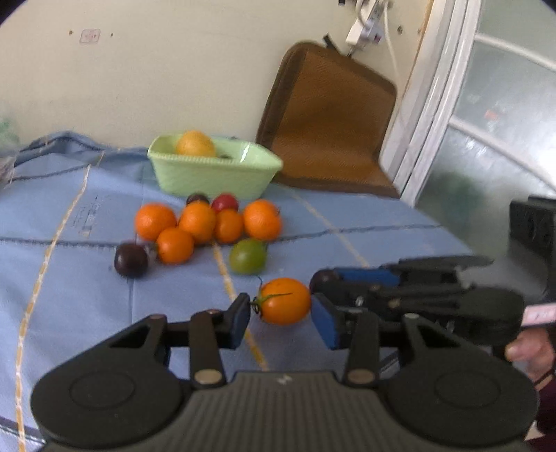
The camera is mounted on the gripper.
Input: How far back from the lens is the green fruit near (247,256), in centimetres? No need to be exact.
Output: That's 20 cm.
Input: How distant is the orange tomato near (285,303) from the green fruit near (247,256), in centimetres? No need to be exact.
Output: approx 7 cm
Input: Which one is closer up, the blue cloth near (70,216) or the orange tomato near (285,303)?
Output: That would be the orange tomato.
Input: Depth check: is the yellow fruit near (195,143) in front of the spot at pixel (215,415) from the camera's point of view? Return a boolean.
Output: false
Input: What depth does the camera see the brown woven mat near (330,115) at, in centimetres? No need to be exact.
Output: Depth: 52 cm.
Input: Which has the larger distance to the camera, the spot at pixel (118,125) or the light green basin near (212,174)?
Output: The spot at pixel (118,125), it's more distant.
